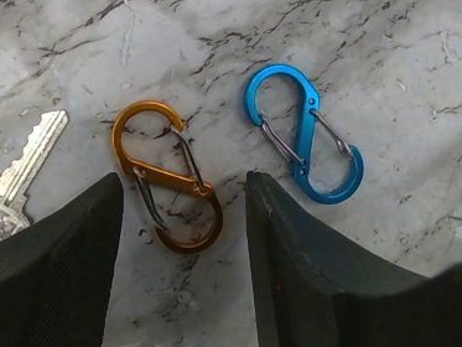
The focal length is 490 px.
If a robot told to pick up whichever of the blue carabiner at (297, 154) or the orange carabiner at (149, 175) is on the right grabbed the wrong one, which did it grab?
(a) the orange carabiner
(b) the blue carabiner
a
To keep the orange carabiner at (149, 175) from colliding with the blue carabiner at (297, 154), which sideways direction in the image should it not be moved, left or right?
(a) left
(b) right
b
